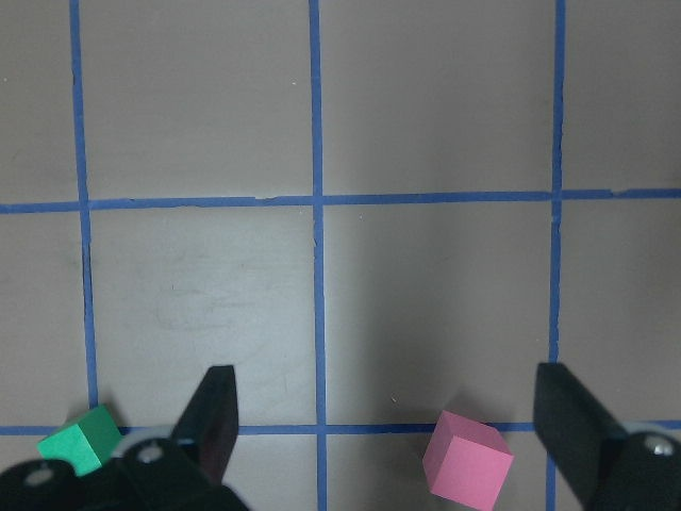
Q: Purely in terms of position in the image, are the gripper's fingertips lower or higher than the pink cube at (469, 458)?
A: higher
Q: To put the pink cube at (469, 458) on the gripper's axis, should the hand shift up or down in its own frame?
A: down
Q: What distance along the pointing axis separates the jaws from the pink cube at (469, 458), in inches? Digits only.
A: 10.4
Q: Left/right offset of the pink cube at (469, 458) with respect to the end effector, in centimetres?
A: 9.4 to the right
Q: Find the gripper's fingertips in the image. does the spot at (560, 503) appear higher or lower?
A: lower
